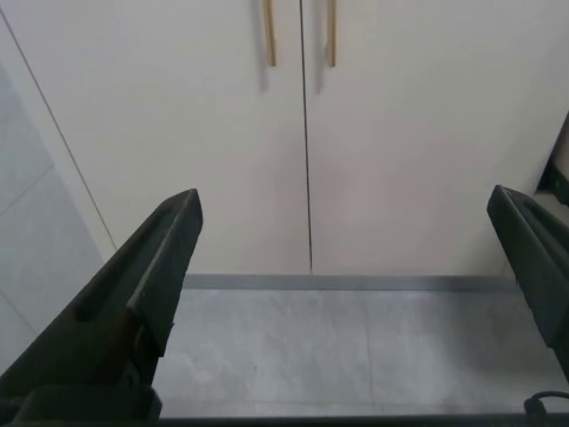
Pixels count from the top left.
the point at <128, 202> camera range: 76 cm.
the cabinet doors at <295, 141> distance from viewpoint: 65 cm.
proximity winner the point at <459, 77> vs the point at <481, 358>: The point at <459, 77>.
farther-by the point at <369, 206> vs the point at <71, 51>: 15 cm.
